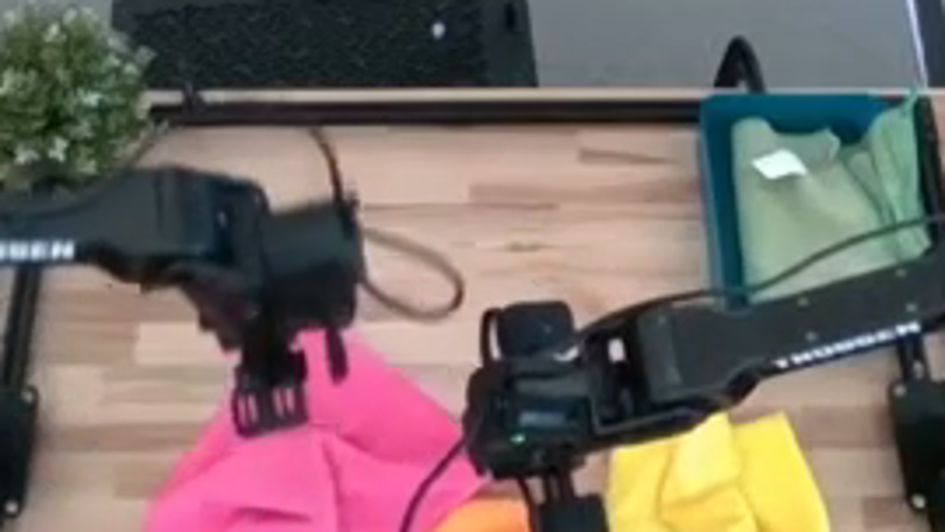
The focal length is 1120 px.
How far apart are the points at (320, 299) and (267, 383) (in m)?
0.075
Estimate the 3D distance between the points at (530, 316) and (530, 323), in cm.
0.6
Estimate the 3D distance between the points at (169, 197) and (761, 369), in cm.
39.2
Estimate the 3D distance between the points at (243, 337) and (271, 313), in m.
0.038
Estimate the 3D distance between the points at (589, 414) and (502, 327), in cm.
15.8
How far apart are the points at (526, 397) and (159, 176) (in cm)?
27.9
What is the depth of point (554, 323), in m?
0.897
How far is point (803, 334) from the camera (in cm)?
69.0
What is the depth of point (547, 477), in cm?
86.8
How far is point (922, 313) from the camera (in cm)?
66.1
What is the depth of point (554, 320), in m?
0.898
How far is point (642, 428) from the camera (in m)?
0.728
